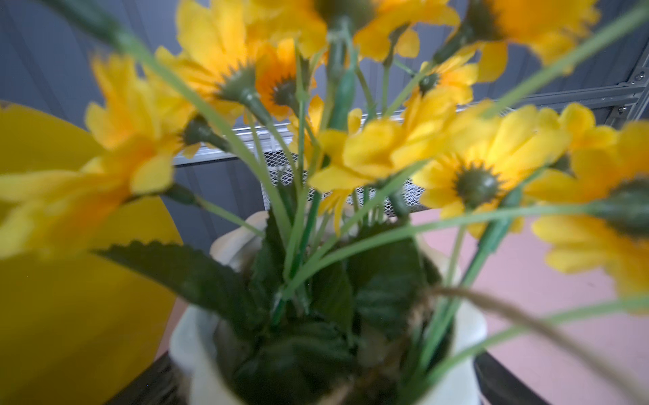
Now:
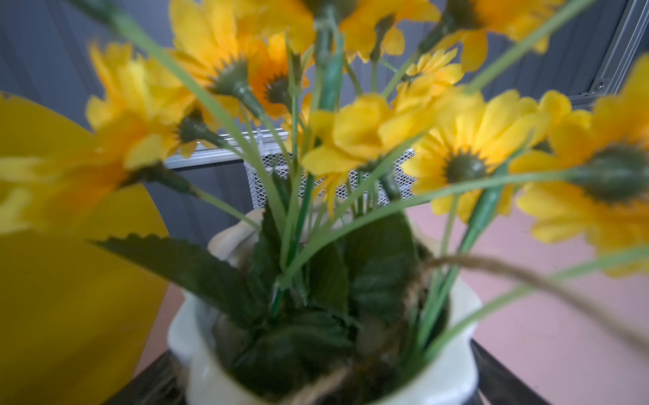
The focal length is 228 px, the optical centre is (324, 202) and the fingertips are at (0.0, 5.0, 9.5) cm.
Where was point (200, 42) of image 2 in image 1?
[208, 48]
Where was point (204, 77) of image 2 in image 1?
[211, 84]
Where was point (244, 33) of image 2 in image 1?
[254, 38]
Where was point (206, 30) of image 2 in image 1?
[214, 36]
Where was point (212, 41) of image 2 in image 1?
[220, 47]
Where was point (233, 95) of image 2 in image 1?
[240, 101]
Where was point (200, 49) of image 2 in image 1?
[207, 55]
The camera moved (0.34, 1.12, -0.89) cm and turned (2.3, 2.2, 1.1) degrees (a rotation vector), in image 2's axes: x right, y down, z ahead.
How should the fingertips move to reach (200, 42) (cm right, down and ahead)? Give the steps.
Same point in image 1: (208, 48)
Lens distortion: small
Corrected for the turn = (208, 48) rotated by (-2.3, -2.2, -1.1) degrees = (197, 60)
Parallax in y = 60 − 42 = 18 px
Pixels from centre = 60 − 202 = -142 px
Depth = (focal length × move down − pixels from centre × move ahead) ÷ parallax = (228 × 1.12 − (-142) × (-0.89)) ÷ 18 = (255.36 − 126.38) ÷ 18 = 128.98 ÷ 18 = 7.2 cm
Right of the camera ≈ -3.9 cm
Down from the camera ≈ -4.7 cm
Offset = (right, down, depth) − fingertips = (-3.9, -4.7, 7.2) − (0.0, 5.0, 9.5) = (-3.9, -9.7, -2.3) cm
Is that point where the fingertips would close? no
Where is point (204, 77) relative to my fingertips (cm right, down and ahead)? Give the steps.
Same point in image 1: (211, 84)
Lens distortion: small
Corrected for the turn = (211, 84) rotated by (-2.3, -2.2, -1.1) degrees = (200, 95)
Parallax in y = 95 − 77 = 18 px
Pixels from centre = 95 − 202 = -107 px
Depth = (focal length × move down − pixels from centre × move ahead) ÷ parallax = (228 × 1.12 − (-107) × (-0.89)) ÷ 18 = (255.36 − 95.23) ÷ 18 = 160.13 ÷ 18 = 8.9 cm
Right of the camera ≈ -4.7 cm
Down from the camera ≈ -4.6 cm
Offset = (right, down, depth) − fingertips = (-4.7, -4.6, 8.9) − (0.0, 5.0, 9.5) = (-4.7, -9.6, -0.6) cm
Is that point where the fingertips would close? no
